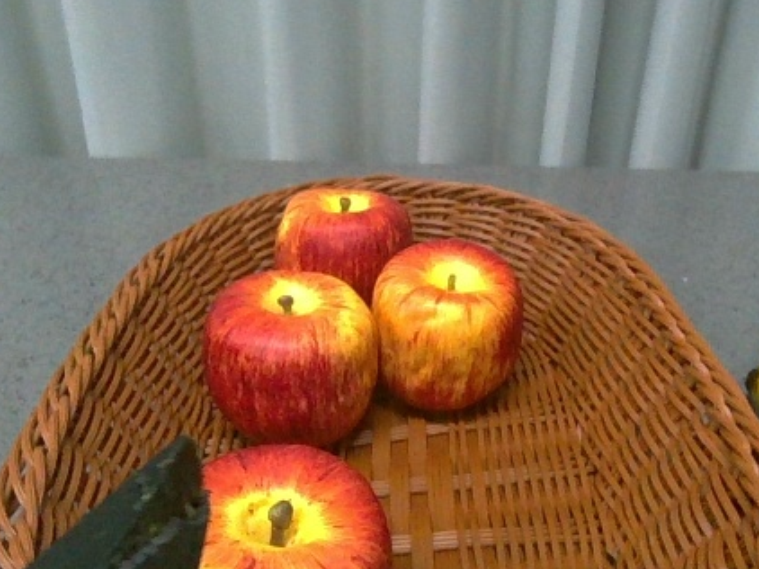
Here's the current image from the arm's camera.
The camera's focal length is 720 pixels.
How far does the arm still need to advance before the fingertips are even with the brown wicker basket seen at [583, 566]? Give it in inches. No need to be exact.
4 inches.
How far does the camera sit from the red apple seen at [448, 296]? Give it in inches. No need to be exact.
11 inches.
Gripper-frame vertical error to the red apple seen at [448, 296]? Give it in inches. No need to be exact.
Down 3 inches.
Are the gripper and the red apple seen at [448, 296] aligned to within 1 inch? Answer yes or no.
No.
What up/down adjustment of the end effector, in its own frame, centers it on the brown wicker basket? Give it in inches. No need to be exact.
Down 5 inches.
